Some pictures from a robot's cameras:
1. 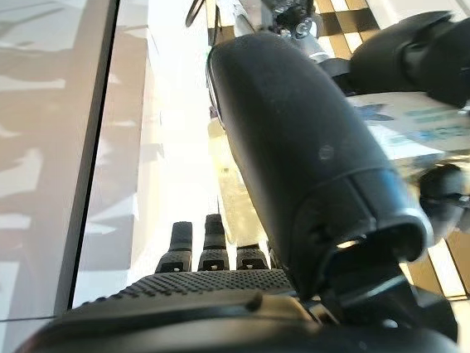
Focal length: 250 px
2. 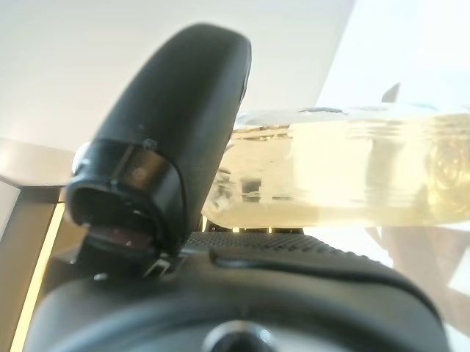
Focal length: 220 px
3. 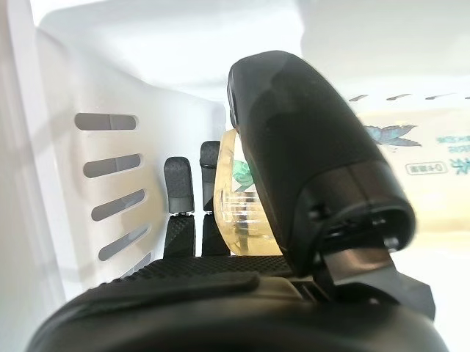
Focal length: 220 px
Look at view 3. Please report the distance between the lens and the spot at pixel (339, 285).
1.9 inches

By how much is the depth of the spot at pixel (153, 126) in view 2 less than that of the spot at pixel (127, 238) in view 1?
6.3 inches

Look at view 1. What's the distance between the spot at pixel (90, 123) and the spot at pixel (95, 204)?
4.1 inches

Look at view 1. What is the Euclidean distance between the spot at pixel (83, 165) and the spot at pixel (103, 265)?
4.4 inches

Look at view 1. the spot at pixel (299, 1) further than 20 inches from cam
nope

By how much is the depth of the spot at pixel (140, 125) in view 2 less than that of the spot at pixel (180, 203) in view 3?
2.6 inches

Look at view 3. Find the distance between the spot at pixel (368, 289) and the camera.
1.9 inches

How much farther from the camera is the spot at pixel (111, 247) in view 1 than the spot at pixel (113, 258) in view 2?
6.4 inches

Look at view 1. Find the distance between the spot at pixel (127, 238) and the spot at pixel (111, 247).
0.6 inches

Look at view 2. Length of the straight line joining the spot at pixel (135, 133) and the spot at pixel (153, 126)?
0.2 inches

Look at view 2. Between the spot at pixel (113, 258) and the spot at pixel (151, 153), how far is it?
1.1 inches

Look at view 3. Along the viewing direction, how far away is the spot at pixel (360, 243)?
2.0 inches

